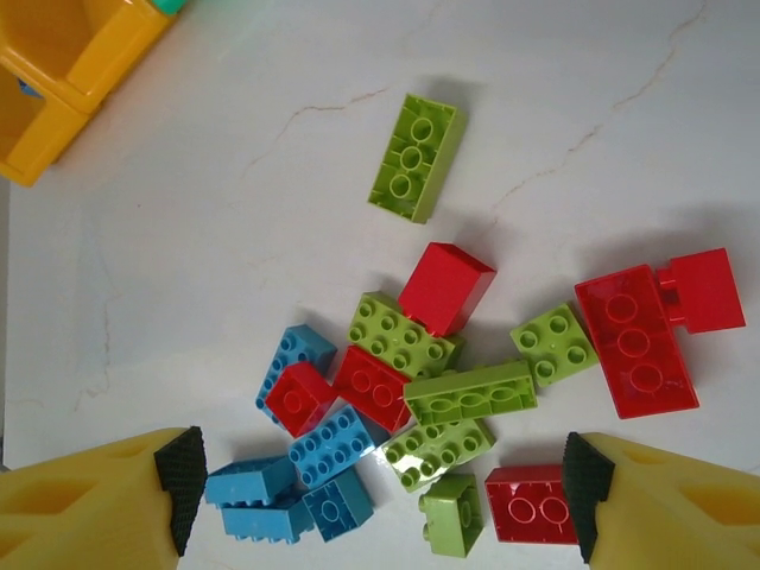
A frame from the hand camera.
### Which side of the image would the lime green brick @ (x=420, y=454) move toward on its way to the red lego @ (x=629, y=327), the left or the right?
right

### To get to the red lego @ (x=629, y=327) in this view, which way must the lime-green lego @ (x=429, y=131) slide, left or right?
right

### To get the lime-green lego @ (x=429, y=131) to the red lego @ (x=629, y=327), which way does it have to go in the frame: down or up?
down

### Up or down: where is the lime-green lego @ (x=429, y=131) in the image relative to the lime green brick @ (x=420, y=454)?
up

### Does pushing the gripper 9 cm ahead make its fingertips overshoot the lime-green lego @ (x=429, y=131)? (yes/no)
No.

